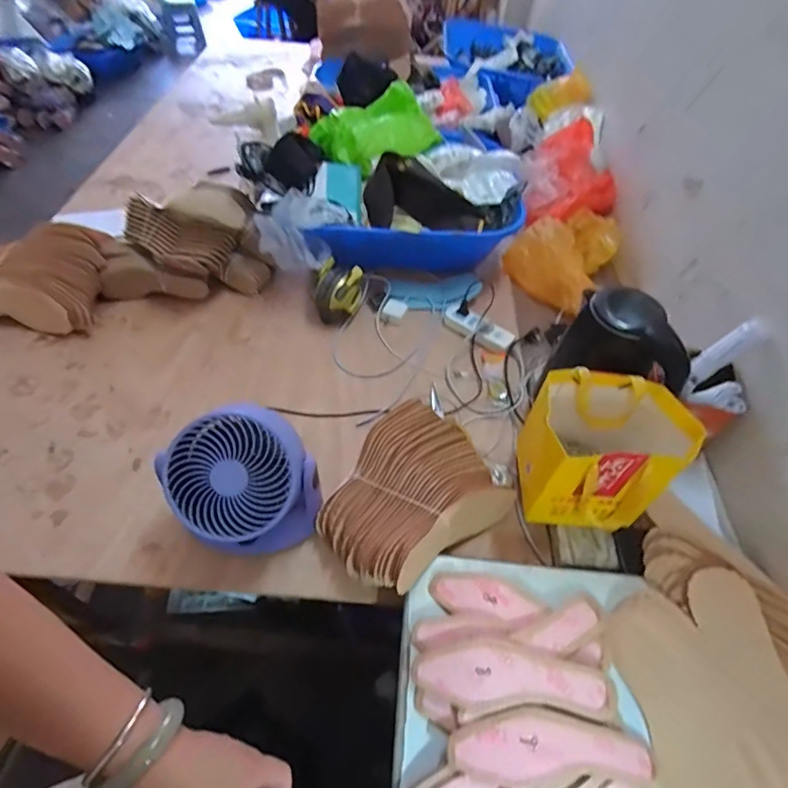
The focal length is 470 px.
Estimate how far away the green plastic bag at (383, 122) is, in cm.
120.6
